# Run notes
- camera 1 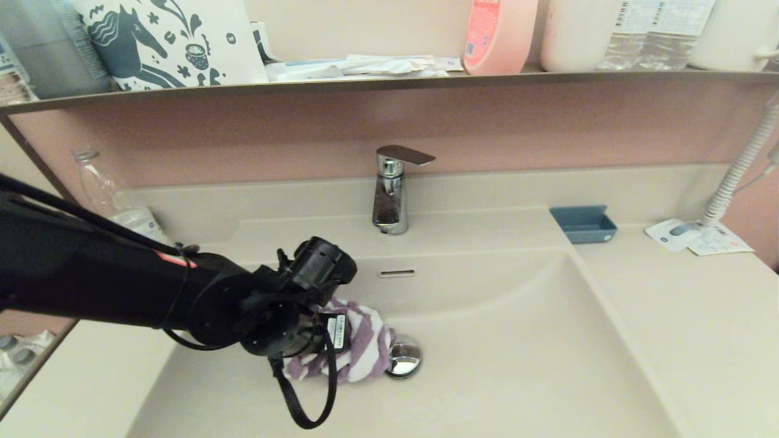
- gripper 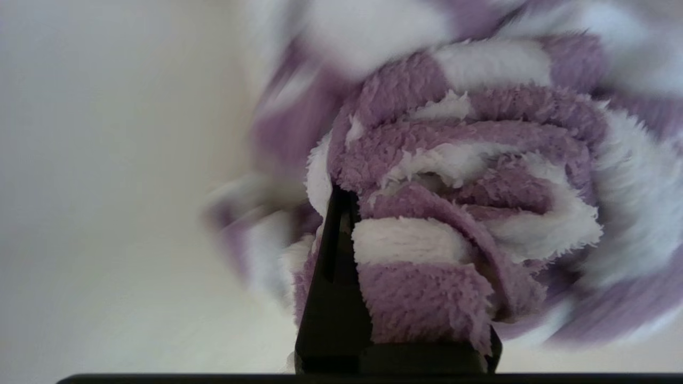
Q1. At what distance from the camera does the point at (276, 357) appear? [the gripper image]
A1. 17.9 cm.

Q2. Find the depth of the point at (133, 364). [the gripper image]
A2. 17.9 cm.

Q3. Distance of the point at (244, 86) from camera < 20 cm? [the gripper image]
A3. Yes.

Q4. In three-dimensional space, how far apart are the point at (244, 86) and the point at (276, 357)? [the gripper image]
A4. 13.5 cm.

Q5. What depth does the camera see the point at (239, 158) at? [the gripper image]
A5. 15.6 cm.

